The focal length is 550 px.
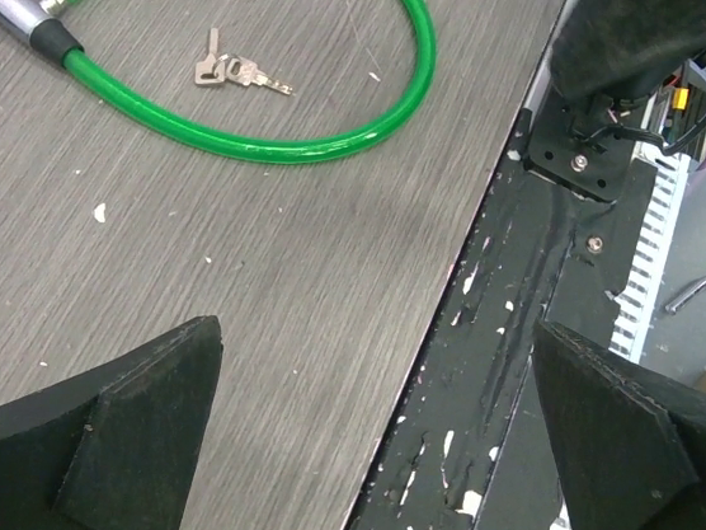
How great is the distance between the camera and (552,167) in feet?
1.14

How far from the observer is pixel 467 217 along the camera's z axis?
338 millimetres

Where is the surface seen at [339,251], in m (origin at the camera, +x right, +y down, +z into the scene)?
(-0.007, -0.008, 0.320)

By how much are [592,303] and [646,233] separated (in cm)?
6.8

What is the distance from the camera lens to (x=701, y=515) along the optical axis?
6.9 cm

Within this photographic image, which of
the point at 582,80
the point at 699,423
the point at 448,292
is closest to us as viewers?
the point at 699,423

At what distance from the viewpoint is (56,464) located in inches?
3.06

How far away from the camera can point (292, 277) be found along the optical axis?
1.021 feet

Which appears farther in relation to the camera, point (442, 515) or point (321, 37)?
point (321, 37)

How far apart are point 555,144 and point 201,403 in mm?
297

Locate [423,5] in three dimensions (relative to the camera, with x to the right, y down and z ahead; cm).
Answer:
(4.8, -17.4, 36.4)

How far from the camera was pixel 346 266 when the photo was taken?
318mm

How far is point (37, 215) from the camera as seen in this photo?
0.30m

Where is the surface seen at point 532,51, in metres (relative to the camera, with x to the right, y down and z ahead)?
(0.128, -0.151, 0.380)

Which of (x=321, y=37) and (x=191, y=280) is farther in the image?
(x=321, y=37)

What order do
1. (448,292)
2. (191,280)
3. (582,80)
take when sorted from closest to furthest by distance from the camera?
(582,80), (191,280), (448,292)

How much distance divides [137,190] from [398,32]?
19.6cm

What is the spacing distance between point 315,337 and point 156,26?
213mm

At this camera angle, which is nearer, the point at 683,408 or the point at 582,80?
the point at 683,408

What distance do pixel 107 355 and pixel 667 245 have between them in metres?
0.35

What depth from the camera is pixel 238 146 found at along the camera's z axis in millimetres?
317

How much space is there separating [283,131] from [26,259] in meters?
0.15

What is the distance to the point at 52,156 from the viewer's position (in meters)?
0.31
